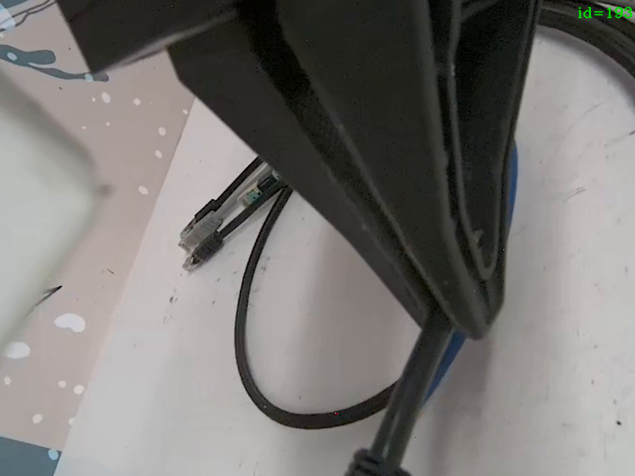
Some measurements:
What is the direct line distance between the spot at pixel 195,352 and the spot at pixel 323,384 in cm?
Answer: 14.3 centimetres
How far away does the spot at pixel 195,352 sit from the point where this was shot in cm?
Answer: 38.0 centimetres
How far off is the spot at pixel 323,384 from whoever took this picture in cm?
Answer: 26.8 centimetres
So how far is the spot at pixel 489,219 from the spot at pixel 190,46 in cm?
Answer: 6.9 centimetres
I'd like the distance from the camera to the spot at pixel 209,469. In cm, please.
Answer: 30.6 centimetres
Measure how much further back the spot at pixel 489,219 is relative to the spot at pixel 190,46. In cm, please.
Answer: 2.4 centimetres
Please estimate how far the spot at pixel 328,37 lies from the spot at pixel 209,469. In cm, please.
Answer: 28.2 centimetres
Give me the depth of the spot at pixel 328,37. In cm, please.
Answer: 7.7 centimetres
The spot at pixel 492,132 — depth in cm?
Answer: 11.6 centimetres
